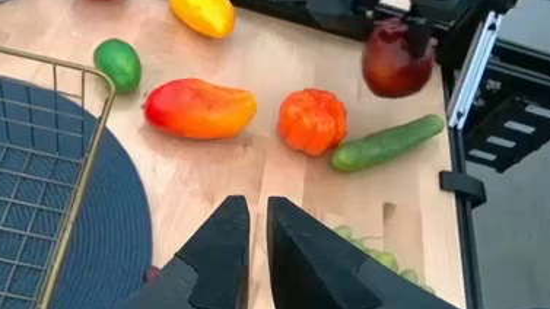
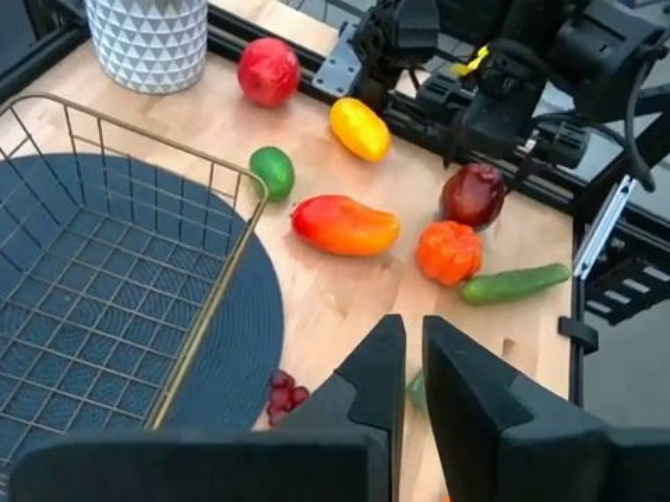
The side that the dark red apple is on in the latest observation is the right.
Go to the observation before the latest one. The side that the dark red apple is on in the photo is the right.
